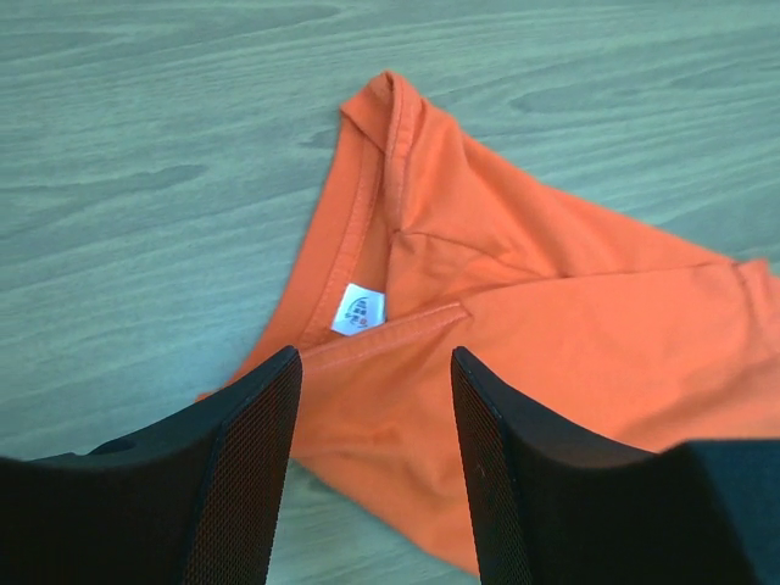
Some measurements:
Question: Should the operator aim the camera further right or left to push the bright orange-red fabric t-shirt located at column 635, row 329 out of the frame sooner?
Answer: left

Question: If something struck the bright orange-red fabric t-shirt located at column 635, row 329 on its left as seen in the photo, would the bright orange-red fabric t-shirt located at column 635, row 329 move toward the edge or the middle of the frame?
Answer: the edge

